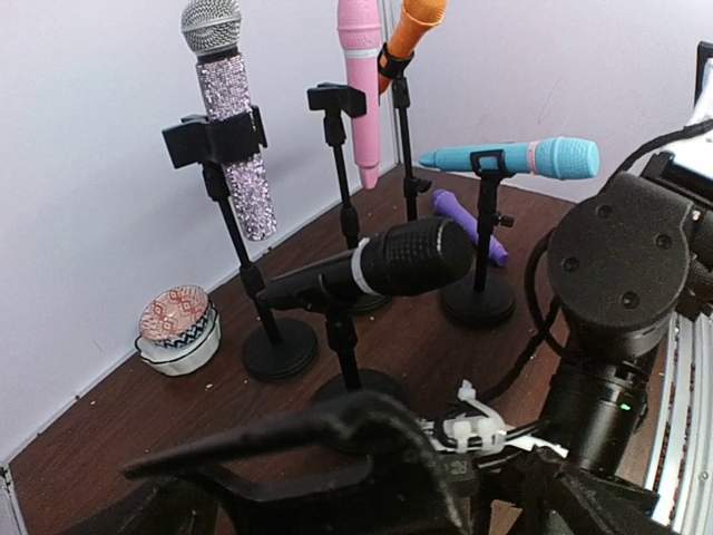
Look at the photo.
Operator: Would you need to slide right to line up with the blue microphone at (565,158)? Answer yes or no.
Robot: Yes
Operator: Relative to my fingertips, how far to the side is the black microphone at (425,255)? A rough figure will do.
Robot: 1 inch to the right
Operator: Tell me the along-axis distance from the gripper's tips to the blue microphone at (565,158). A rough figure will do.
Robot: 11 inches
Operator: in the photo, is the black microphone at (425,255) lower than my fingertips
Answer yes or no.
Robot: No
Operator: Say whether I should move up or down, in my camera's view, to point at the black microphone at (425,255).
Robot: Up
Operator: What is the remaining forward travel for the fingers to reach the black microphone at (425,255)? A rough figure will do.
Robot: 5 inches
